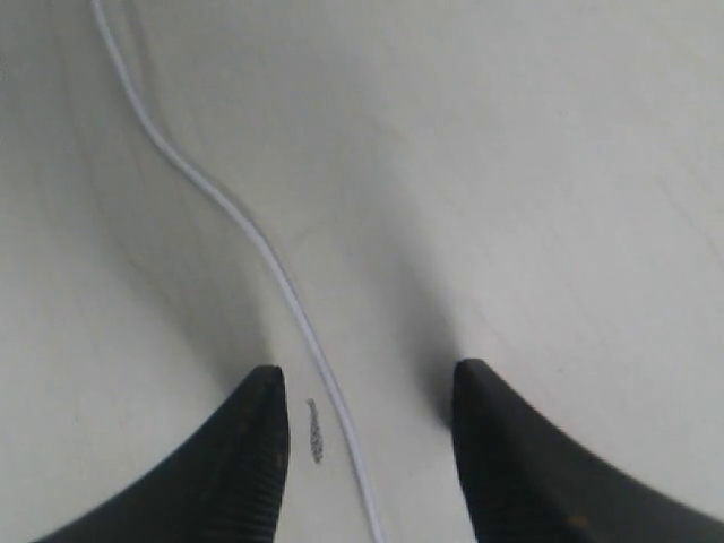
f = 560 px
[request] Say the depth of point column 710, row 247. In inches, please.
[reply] Roughly 5.3 inches from the viewpoint.
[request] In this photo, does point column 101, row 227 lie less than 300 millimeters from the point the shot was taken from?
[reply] yes
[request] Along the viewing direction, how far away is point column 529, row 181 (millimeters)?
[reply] Roughly 136 millimeters.
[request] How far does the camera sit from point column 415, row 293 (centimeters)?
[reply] 13.4 centimeters from the camera.
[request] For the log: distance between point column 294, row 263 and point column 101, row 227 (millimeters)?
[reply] roughly 48 millimeters
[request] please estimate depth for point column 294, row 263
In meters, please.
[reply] Somewhere near 0.135 meters.
